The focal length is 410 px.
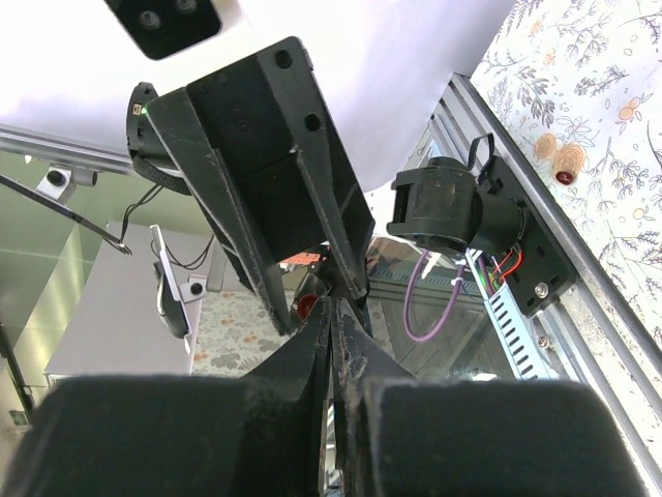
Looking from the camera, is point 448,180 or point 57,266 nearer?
point 448,180

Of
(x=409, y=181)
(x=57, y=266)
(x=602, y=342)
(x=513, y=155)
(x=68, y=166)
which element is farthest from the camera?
(x=57, y=266)

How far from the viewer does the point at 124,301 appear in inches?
87.89

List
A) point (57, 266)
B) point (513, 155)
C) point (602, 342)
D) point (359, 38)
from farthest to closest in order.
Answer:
point (57, 266), point (359, 38), point (513, 155), point (602, 342)

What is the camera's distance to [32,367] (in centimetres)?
348.9

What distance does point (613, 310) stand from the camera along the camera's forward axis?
333mm

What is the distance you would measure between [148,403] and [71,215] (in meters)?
0.613

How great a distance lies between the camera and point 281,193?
19.7 cm

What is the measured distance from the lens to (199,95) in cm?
18.3

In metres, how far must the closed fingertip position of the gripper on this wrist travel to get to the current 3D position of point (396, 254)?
0.684

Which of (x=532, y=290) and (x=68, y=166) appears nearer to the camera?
(x=532, y=290)

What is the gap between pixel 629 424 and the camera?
1.010 feet

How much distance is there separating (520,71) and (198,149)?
45.9cm

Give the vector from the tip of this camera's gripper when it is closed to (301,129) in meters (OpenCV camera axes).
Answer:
(-0.014, -0.073, 0.029)

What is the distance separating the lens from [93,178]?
2.254 feet

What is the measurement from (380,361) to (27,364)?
439.8 cm

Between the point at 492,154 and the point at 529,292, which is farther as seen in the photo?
the point at 492,154

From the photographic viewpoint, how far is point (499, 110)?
1.703ft

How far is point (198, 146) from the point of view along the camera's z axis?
178mm

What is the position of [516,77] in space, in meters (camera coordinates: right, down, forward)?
(0.225, -0.218, 0.496)

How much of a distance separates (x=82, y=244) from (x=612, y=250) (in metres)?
2.924

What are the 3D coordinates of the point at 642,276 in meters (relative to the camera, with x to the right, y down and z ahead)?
(0.243, 0.019, 0.316)

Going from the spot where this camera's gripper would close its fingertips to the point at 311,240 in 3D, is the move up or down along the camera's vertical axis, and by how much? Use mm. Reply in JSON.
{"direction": "up", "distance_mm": 25}

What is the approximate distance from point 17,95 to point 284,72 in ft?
2.022

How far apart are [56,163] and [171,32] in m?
0.605

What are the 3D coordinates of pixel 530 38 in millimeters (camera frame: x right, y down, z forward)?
(236, -258, 483)

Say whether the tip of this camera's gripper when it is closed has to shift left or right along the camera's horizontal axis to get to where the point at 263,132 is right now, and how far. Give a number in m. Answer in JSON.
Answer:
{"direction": "left", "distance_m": 0.033}
